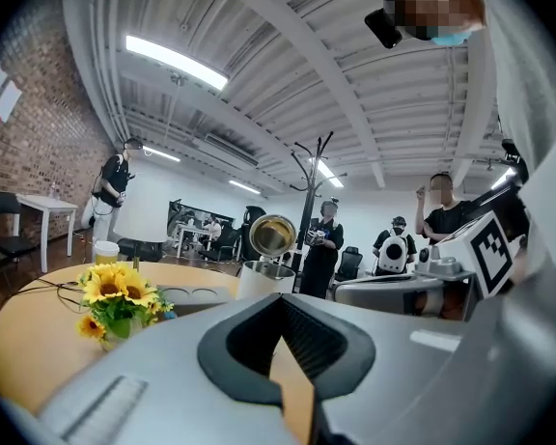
(1) Is pixel (157, 157) farther from the camera than pixel (251, 249), or is it the other way around?
Solution: pixel (157, 157)
(2) please estimate depth for the teapot at (264, 277)
In m, please.
Solution: 0.29 m
(3) For my depth test, please say which of pixel (222, 176) and pixel (254, 274) is the farther object.
Solution: pixel (222, 176)
